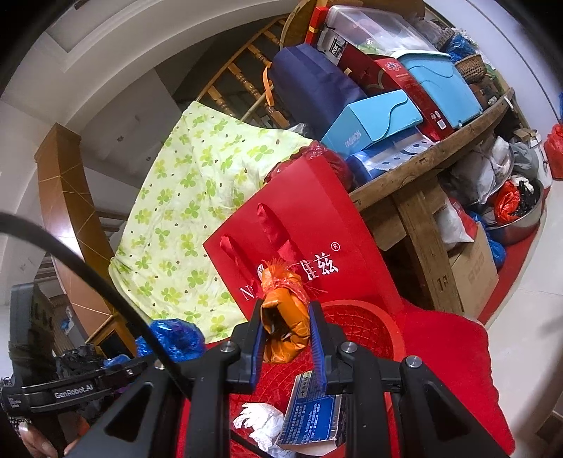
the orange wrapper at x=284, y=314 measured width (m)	0.024
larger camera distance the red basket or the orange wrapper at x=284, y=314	red basket
